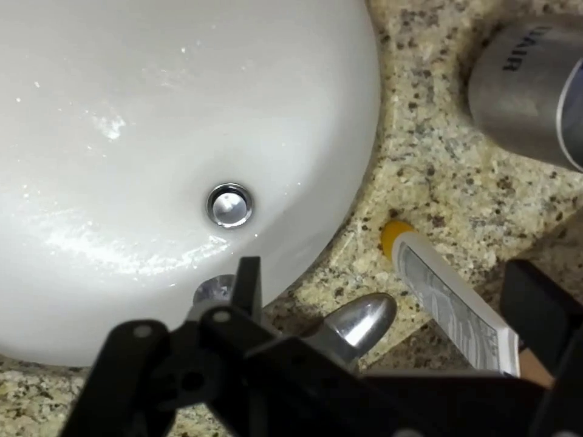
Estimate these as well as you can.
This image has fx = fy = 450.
I want to know how far the tap at (x=365, y=318) is from the camera. Answer in a sentence.
Answer: The range from the camera to the tap at (x=365, y=318) is 375 millimetres.
Quick one: the surface at (x=338, y=317) or the surface at (x=447, y=26), which is farther out from the camera? Answer in a sentence.
Answer: Of the surface at (x=447, y=26) and the surface at (x=338, y=317), the one farther from the camera is the surface at (x=338, y=317).
How far does the surface at (x=537, y=195) lie from the point of view of this shot? Answer in a sentence.
Answer: The distance between the camera and the surface at (x=537, y=195) comes out to 366 millimetres.
What's the camera's distance to the surface at (x=215, y=370)? Answer in a sentence.
Answer: The distance between the lens and the surface at (x=215, y=370) is 114 millimetres.
How far would I have to move to get from the surface at (x=338, y=317) to the tap at (x=365, y=318) in a straight line? Answer in a sentence.
Answer: The surface at (x=338, y=317) and the tap at (x=365, y=318) sit about 23 millimetres from each other.
How far does the surface at (x=108, y=264) lie from the point of view of this shot? Answer in a sentence.
Answer: The distance between the camera and the surface at (x=108, y=264) comes out to 355 millimetres.
